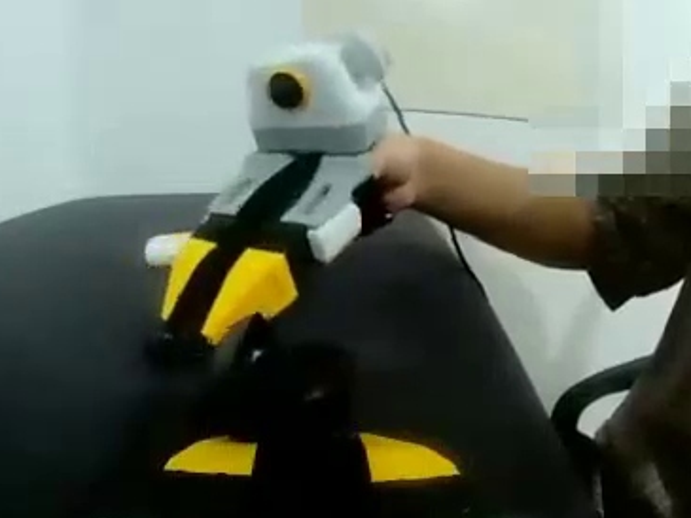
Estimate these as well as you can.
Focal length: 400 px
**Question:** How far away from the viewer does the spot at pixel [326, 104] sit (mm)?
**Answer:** 207 millimetres.

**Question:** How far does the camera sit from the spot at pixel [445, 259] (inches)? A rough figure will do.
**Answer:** 14 inches.

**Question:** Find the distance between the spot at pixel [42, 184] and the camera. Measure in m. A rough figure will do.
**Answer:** 0.62 metres.

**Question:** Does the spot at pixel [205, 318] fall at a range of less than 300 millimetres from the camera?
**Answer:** Yes.

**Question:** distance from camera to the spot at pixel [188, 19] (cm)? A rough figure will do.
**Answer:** 62 centimetres.

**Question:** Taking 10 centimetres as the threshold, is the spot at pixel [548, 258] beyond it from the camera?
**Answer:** Yes.

